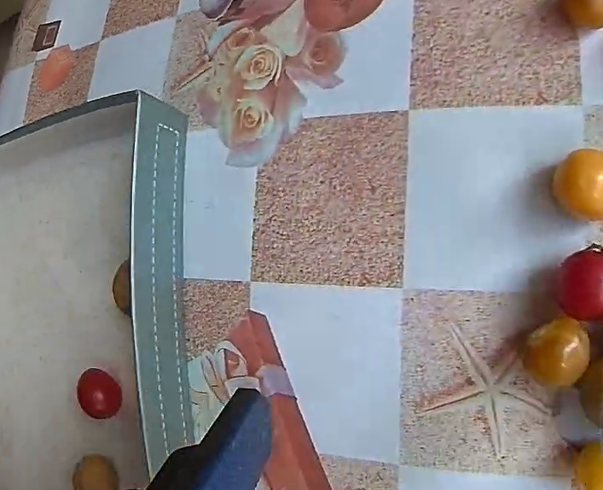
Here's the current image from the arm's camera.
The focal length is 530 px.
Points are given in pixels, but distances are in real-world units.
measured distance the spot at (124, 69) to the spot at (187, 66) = 4.9 centimetres
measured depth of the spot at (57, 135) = 25.6 centimetres
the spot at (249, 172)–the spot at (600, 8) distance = 15.0 centimetres
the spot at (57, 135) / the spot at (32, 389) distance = 14.3 centimetres
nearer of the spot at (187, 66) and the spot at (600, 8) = the spot at (600, 8)
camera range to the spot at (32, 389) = 27.6 centimetres
